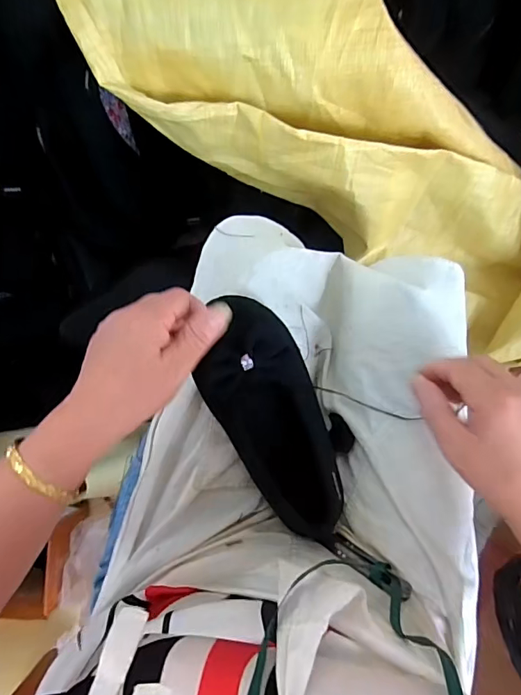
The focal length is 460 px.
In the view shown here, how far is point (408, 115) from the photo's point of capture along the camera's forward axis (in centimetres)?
57.8

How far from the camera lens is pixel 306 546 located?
1.328 feet

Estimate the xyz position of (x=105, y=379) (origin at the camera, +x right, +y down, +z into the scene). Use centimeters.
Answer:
(-10.4, 2.1, 30.7)

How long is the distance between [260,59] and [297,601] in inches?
21.83

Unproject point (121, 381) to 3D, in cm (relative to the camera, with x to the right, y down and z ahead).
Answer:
(-9.3, 2.3, 30.7)

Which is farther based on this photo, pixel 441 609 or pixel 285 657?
pixel 441 609

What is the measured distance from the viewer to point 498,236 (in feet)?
2.221

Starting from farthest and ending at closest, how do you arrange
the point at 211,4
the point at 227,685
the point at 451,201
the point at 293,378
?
the point at 451,201
the point at 211,4
the point at 293,378
the point at 227,685

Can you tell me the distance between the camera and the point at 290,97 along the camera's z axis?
0.570 meters

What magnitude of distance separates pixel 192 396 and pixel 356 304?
18.9 centimetres

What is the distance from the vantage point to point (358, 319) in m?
0.461

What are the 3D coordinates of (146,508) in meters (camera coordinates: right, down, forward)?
(-0.105, 0.147, 0.420)

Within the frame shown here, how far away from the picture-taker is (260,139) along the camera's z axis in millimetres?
570

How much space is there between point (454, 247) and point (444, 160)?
0.494 ft

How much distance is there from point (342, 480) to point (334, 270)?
220mm

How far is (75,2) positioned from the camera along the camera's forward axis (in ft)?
1.711

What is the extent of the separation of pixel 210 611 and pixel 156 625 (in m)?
0.038

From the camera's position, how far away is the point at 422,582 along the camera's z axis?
0.417 meters

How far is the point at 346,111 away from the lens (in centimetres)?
58.3

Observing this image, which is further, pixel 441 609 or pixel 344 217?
pixel 344 217

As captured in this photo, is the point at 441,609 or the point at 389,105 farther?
the point at 389,105

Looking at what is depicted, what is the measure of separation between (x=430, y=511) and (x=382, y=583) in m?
0.075

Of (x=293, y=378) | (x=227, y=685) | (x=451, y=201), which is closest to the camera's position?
(x=227, y=685)
